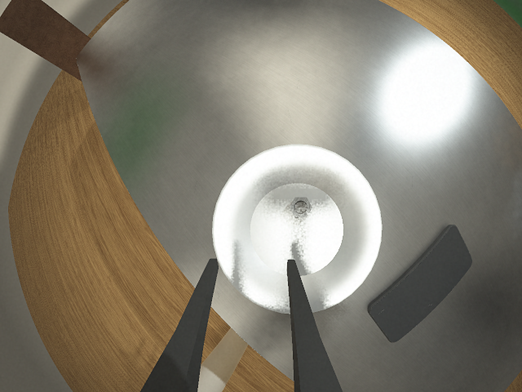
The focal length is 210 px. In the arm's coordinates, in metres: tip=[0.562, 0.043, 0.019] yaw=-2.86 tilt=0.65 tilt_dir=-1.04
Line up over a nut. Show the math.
Nut: pixel (300, 199)
Going straight down, the gripper lands at: (268, 250)
Offset right in the picture ~ 0.033 m
Offset up in the picture ~ 0.050 m
Picture right, in the arm's axes = (cos(yaw), sin(yaw)) = (cos(-2.86), sin(-2.86)) = (-0.961, -0.278)
Picture up, in the arm's axes = (-sin(yaw), cos(yaw)) = (0.278, -0.961)
Move = offset right * picture right + offset up * picture up = 0.033 * (-0.961, -0.278) + 0.050 * (0.278, -0.961) = (-0.018, -0.057) m
New position = tip + move = (0.562, 0.043) + (-0.018, -0.057) = (0.544, -0.014) m
Distance to move = sqrt((-0.018)**2 + (-0.057)**2) = 0.060 m
Lined up to begin with (within 0.02 m)? 0.060 >= 0.02, so no
